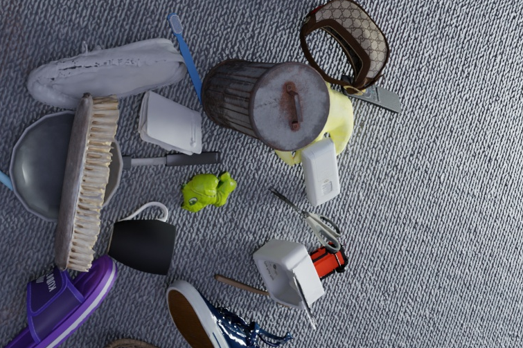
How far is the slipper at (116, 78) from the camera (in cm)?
99.0
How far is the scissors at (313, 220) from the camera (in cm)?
112.7
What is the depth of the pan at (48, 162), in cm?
103.3
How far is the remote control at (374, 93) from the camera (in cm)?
113.4
